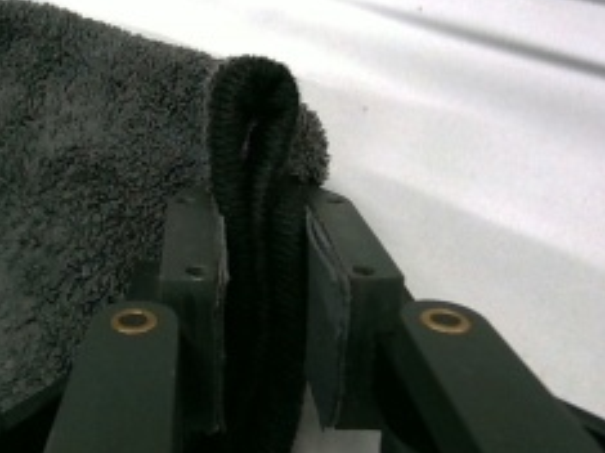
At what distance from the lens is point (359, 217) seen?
9.0 cm

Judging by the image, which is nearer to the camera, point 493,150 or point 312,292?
point 312,292

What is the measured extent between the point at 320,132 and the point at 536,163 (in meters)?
0.05

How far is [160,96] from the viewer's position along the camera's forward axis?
0.12 m

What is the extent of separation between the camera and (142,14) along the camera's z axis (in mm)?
174

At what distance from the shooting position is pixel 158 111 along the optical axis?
0.12 meters

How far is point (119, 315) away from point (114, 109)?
0.07 meters

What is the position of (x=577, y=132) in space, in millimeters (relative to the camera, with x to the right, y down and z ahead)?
(57, -20, 129)

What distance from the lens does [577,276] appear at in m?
0.12

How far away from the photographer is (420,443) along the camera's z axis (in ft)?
0.21

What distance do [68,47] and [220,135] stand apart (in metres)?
0.07

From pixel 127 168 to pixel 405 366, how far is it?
0.229 feet

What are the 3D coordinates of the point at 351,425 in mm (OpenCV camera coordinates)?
(6, 27, 79)

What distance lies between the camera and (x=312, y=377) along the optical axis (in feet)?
0.28

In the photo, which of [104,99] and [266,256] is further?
[104,99]

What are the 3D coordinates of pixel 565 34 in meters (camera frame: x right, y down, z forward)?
(0.060, -0.045, 0.140)

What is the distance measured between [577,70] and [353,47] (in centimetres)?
5.1

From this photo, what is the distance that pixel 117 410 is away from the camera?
51mm

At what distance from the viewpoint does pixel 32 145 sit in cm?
12.6

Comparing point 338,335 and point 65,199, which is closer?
point 338,335

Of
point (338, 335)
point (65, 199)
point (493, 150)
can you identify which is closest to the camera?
point (338, 335)

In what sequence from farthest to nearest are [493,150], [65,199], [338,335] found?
1. [493,150]
2. [65,199]
3. [338,335]
